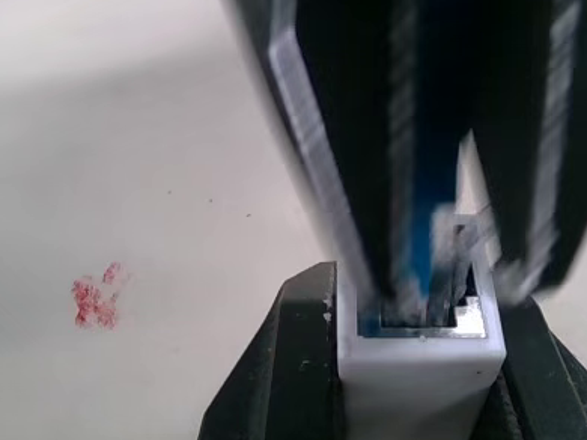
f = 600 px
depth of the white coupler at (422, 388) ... 67 mm
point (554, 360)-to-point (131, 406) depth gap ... 36 mm
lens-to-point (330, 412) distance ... 61 mm
